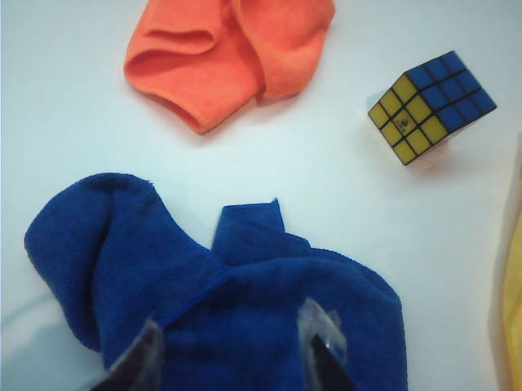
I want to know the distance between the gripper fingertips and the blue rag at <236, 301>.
roughly 0.131 m

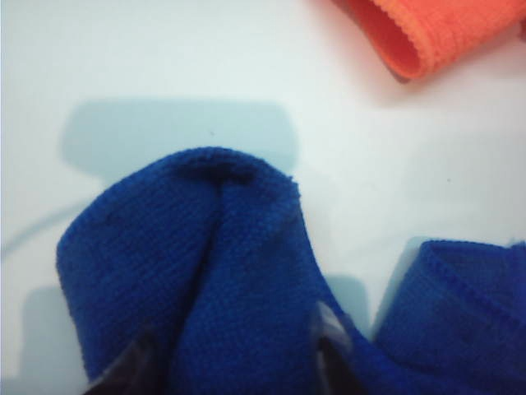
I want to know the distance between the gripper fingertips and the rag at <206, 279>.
roughly 0.021 m

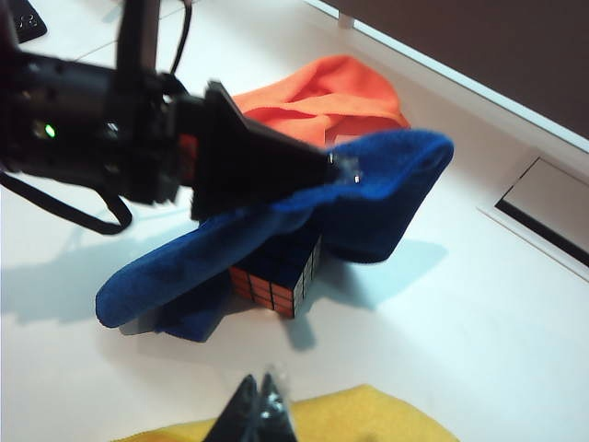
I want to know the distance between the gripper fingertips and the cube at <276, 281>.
roughly 0.218 m

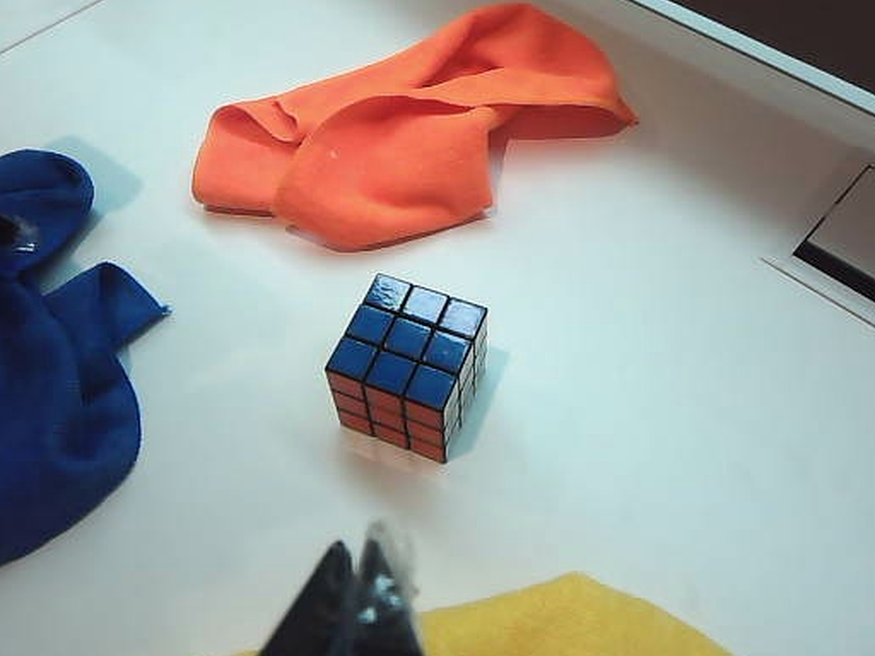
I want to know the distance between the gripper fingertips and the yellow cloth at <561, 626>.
roughly 0.233 m

